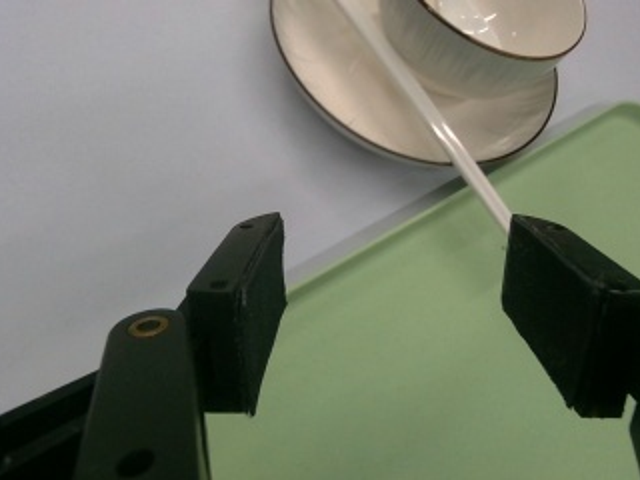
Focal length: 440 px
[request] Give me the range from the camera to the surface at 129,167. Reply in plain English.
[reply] Depth: 22.5 cm.
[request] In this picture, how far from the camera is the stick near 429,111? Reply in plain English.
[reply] Maybe 23.1 cm.
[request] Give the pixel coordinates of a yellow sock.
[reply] I can't spot any yellow sock.
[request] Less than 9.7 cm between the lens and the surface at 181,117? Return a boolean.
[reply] False
